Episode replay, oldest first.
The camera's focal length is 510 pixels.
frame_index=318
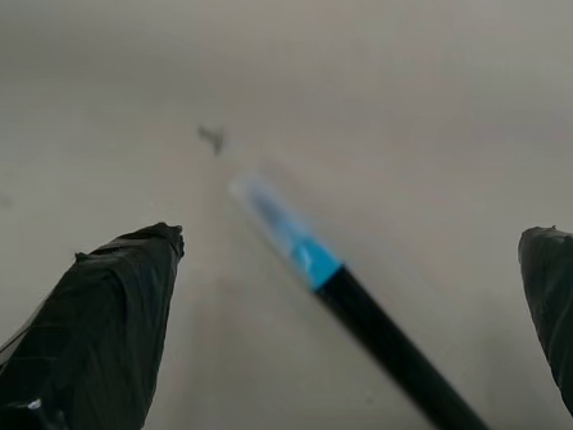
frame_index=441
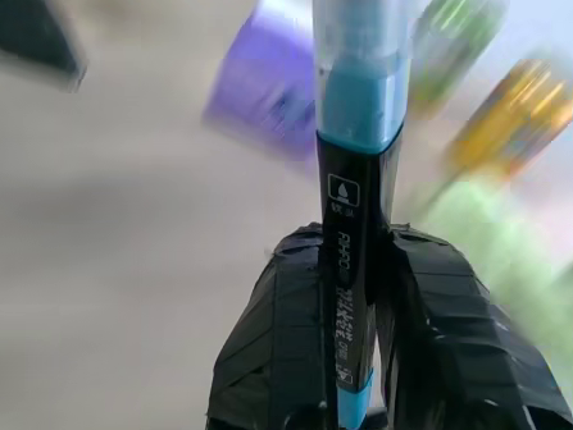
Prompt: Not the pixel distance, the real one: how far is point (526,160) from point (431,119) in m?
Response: 0.130

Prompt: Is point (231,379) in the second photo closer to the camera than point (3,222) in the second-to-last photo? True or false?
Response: true

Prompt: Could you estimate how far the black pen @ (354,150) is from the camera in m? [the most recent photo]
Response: 0.072

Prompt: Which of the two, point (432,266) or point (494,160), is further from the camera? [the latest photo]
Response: point (494,160)

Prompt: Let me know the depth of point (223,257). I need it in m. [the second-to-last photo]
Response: 0.131

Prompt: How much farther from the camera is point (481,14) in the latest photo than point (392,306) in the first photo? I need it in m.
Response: 0.278

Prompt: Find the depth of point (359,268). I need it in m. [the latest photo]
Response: 0.084

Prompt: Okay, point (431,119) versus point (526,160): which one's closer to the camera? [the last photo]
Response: point (526,160)

